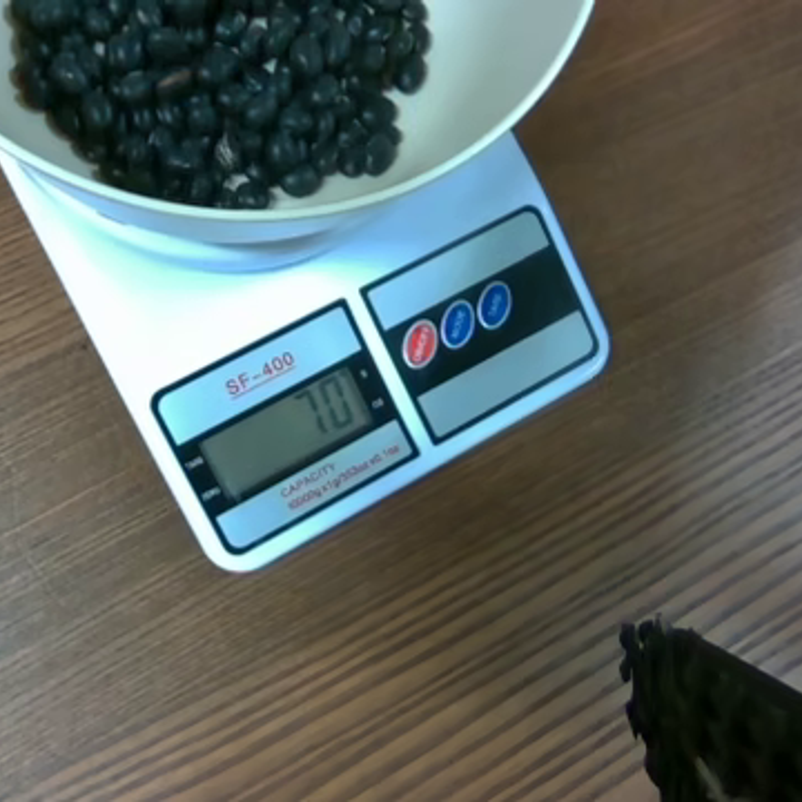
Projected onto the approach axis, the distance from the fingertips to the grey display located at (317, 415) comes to 0.130 meters.
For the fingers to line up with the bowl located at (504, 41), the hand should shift 0.049 meters right.
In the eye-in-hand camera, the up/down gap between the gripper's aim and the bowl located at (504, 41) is 0.074 meters up.
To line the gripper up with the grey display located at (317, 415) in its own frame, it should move 0.002 meters right and 0.030 meters down.
